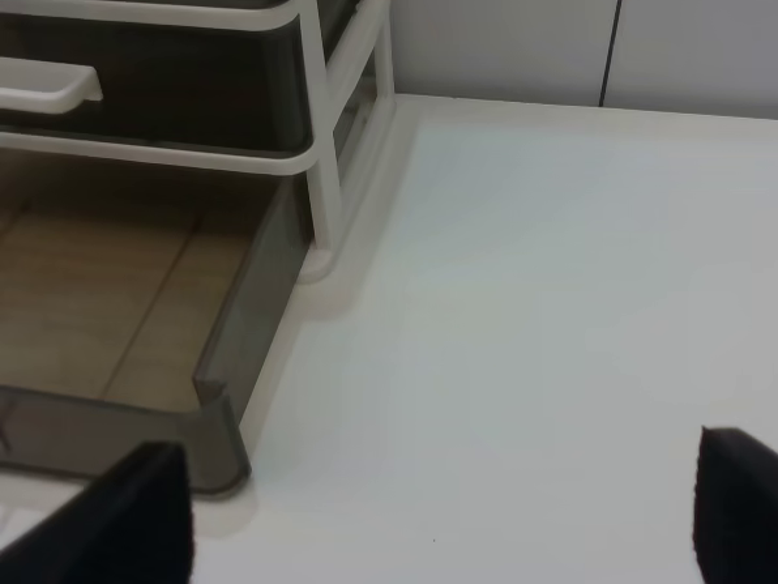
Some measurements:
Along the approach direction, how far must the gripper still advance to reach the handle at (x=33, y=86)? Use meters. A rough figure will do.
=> about 0.34 m
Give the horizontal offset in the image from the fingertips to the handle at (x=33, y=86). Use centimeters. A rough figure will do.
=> left 20 cm
